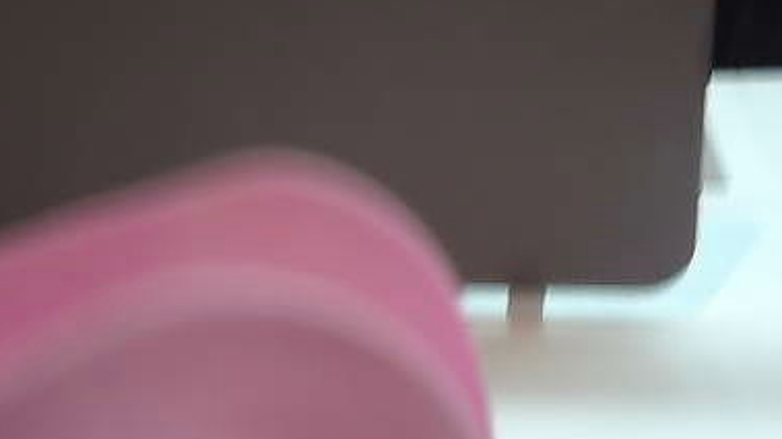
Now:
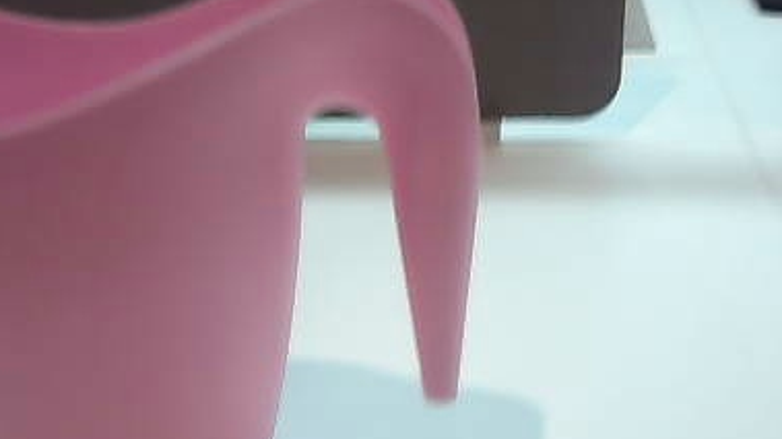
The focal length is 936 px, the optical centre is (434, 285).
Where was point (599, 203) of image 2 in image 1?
[677, 417]
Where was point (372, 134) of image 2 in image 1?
hidden
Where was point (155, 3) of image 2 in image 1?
[128, 154]
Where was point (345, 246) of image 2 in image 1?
out of view
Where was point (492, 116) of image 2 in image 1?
[535, 287]
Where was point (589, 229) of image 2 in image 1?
out of view
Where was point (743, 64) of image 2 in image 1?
out of view
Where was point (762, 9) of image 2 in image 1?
out of view
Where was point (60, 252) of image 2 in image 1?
out of view
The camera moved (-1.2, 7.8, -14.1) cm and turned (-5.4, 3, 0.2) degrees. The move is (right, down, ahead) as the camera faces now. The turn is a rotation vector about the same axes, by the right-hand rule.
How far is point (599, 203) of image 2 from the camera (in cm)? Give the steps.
In image 1: (677, 417)
Lens distortion: small
Without the rotation = (677, 417) rotated by (5.4, -3, -0.2) degrees = (624, 326)
Shift in y = 326 - 203 = 123 px
Pixels from centre = 326 - 285 = 41 px
Depth = (focal length · move down - pixels from centre · move ahead) / shift = (936 · 7.8 - 41 · (-14.1)) / 123 = (7300.8 - (-578.1)) / 123 = 7878.9 / 123 = 64.1 cm
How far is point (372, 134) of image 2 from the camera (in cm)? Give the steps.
In image 1: hidden, so can't triangulate
Estimated depth ≈ 76.0 cm
